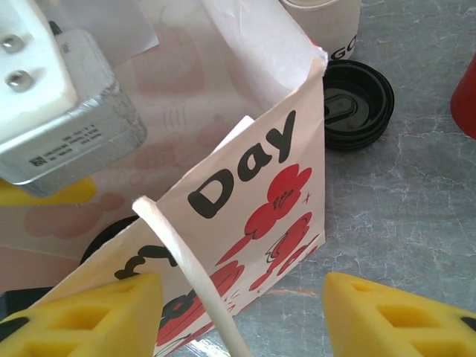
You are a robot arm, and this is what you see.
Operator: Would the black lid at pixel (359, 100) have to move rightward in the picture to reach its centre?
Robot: no
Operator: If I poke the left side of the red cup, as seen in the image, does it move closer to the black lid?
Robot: no
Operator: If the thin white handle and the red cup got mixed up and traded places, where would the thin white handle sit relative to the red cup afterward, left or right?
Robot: right
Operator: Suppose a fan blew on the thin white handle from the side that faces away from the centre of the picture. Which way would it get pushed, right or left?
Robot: right
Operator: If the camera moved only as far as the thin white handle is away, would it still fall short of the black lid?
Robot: yes
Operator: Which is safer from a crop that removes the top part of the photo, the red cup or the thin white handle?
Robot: the thin white handle
